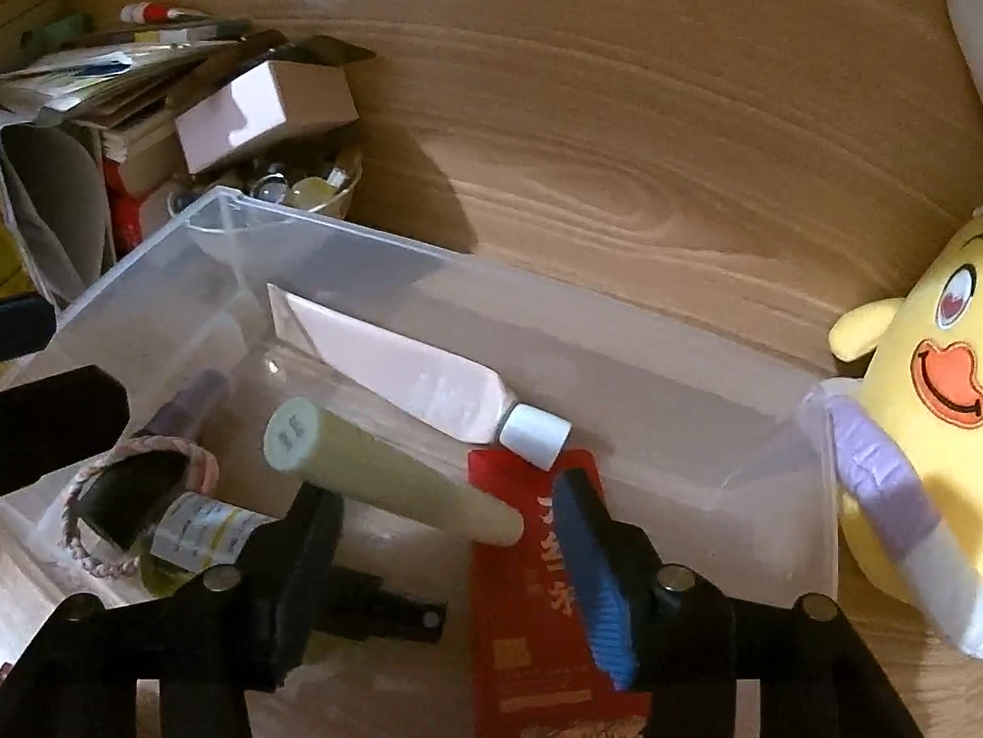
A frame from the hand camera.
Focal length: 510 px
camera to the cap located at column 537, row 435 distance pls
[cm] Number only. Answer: 18.8
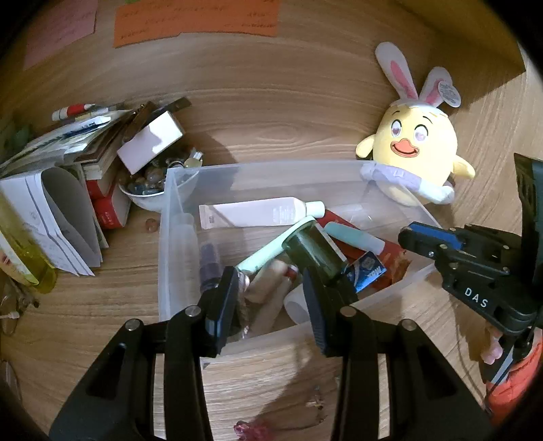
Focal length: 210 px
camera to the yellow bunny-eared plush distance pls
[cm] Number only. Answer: 23.2
